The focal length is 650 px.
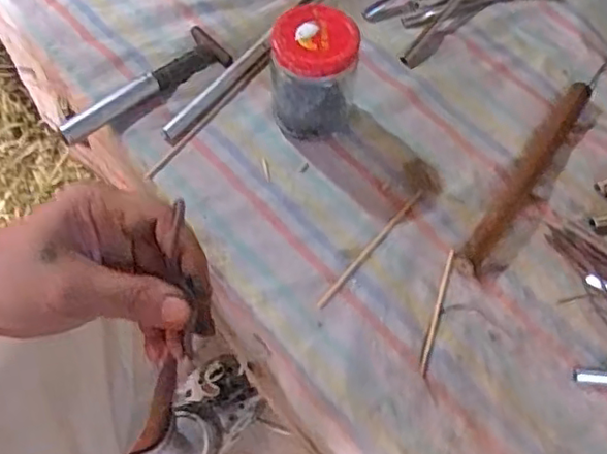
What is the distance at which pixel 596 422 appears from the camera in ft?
1.438

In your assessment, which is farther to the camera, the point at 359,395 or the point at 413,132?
the point at 413,132

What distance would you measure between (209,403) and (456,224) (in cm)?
53.0

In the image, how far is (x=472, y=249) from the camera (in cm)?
50.6

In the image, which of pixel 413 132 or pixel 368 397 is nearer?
pixel 368 397

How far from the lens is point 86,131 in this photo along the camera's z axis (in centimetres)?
52.1

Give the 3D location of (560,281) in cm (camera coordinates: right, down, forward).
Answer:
(19.4, 4.1, 49.2)

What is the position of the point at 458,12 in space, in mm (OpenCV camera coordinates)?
(147, -203, 617)

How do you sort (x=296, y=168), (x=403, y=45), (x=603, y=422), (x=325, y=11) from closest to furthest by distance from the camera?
(x=603, y=422), (x=325, y=11), (x=296, y=168), (x=403, y=45)

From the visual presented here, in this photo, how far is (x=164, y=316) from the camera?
0.330 m

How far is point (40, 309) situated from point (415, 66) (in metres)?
0.406

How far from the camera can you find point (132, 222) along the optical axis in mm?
331

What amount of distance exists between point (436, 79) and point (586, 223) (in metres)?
0.181

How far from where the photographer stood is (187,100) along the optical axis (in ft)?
1.830

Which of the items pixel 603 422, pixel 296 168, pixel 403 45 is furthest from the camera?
pixel 403 45

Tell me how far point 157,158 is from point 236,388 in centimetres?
48.6

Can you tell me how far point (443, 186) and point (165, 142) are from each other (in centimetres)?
23.3

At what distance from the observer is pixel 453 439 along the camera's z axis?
436 millimetres

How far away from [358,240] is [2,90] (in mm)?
743

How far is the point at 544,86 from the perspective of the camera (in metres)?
0.583

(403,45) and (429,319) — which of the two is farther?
(403,45)

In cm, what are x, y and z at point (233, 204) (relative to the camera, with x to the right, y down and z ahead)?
(-5.5, -1.8, 51.6)

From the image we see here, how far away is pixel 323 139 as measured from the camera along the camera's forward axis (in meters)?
0.542
